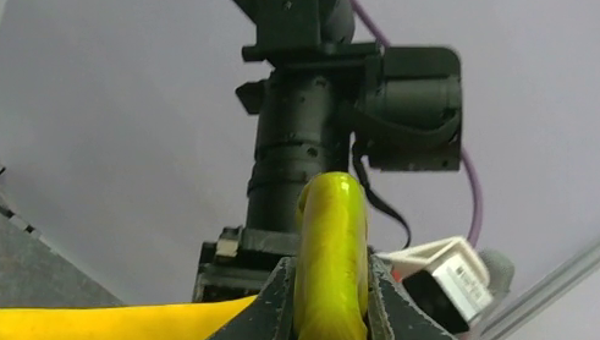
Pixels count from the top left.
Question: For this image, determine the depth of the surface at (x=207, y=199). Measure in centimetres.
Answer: 76.4 centimetres.

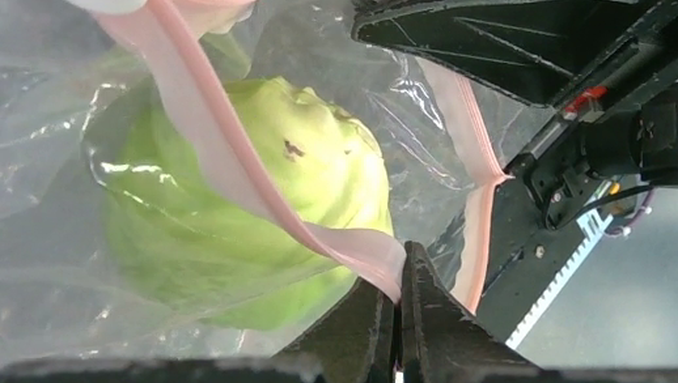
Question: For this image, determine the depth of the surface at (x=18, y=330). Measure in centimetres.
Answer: 32.6 centimetres.

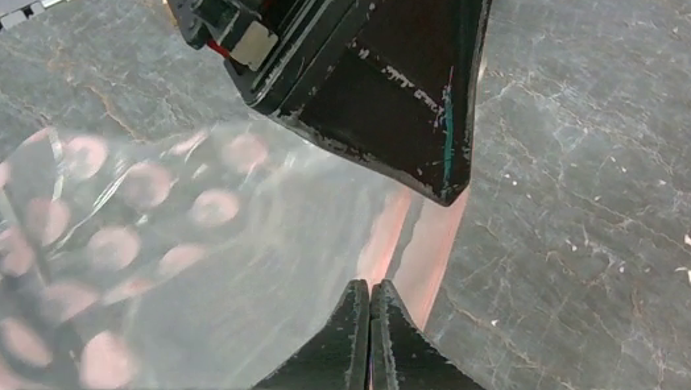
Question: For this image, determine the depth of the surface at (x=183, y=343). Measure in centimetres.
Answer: 34.4 centimetres.

